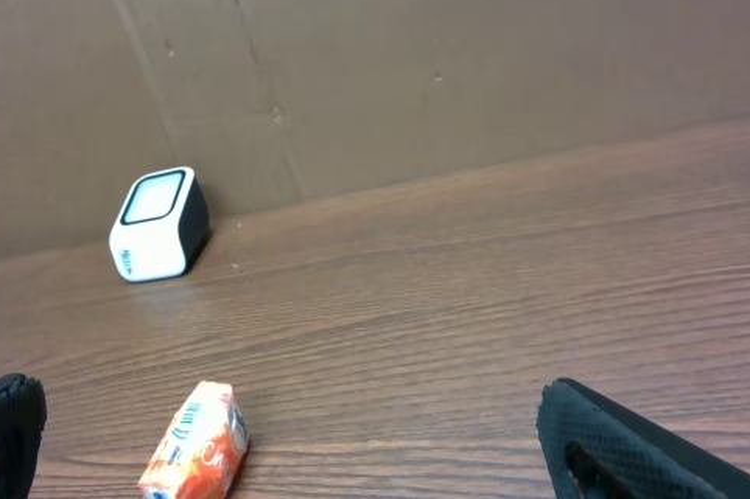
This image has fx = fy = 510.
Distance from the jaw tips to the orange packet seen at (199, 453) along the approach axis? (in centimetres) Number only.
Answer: 12.7
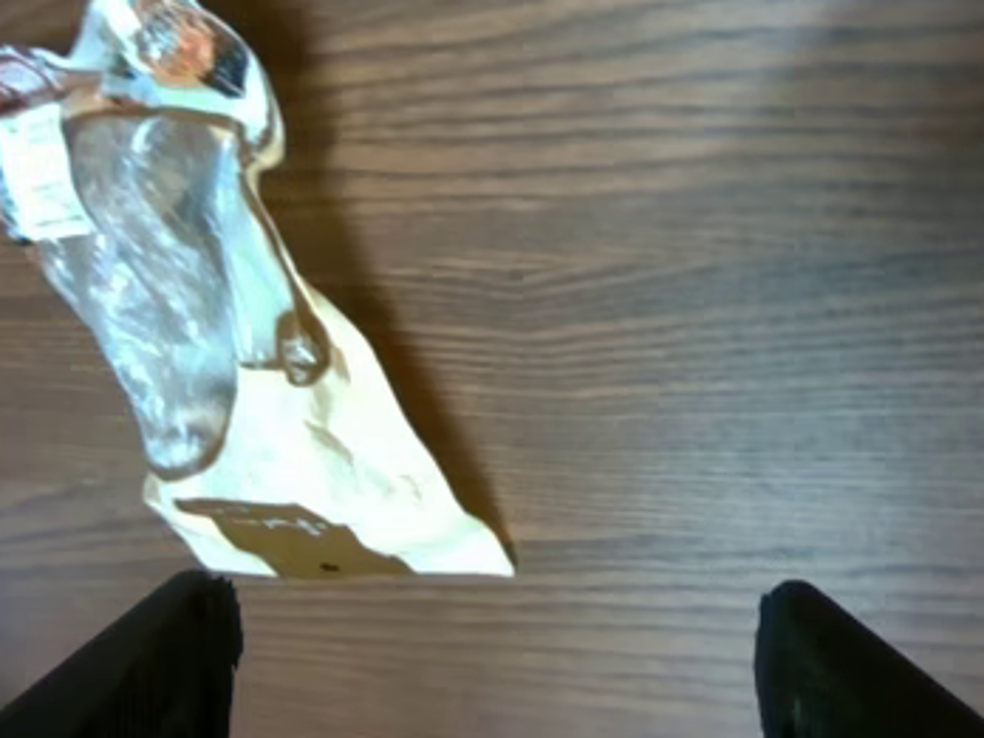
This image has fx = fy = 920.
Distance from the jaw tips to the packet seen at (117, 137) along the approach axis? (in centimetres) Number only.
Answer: 18.4
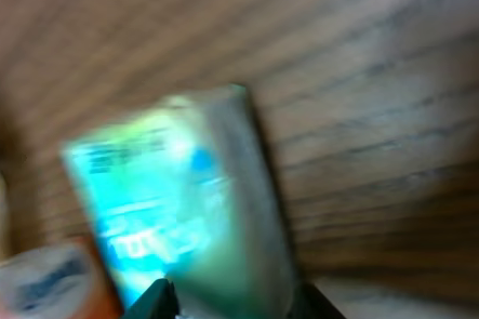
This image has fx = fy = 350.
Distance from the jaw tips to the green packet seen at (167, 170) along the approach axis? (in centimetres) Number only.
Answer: 0.6
